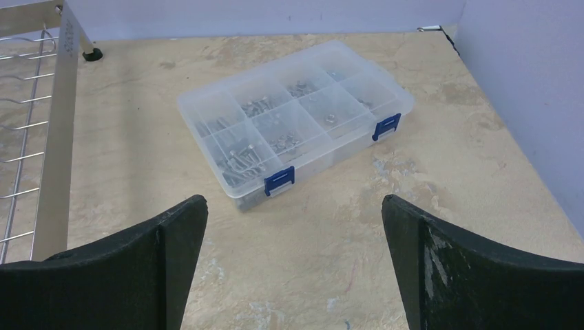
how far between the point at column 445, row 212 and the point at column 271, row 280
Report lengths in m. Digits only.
0.162
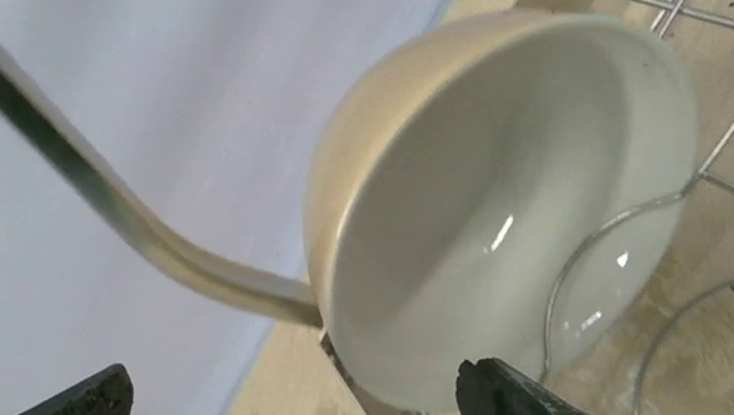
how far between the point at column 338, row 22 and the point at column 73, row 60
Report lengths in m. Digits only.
0.146
